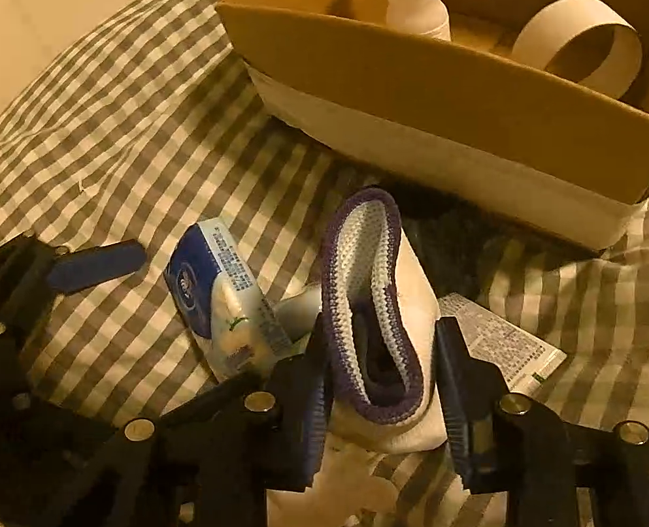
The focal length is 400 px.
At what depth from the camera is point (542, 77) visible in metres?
0.099

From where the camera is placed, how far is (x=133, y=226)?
0.215m

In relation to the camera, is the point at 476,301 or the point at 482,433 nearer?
the point at 482,433

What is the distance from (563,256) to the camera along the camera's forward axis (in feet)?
0.567

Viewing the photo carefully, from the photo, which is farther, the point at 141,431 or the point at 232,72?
the point at 232,72

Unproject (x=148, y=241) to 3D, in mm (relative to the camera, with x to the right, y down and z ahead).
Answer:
(-100, -10, 214)

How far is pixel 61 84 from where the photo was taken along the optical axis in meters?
0.242

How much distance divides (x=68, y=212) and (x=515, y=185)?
24.8 cm

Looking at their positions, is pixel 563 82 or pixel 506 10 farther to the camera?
pixel 506 10

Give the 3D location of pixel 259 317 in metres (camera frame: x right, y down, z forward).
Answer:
(-0.027, 0.023, 0.166)

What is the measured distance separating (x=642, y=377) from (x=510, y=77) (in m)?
0.113

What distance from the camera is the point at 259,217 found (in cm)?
23.1

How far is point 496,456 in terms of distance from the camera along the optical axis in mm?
65

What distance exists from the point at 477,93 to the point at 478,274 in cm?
10.1

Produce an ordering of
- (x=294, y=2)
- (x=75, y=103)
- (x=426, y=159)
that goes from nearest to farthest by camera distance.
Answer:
1. (x=426, y=159)
2. (x=294, y=2)
3. (x=75, y=103)

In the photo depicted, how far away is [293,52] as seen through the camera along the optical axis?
6.43 inches

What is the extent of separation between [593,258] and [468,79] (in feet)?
0.358

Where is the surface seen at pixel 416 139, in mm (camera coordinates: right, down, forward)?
(39, -54, 166)

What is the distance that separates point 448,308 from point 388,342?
107 millimetres

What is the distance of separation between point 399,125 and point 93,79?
23.6cm

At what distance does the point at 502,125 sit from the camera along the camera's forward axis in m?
0.127

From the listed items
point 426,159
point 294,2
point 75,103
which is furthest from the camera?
point 75,103

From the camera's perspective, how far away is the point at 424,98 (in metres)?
0.140
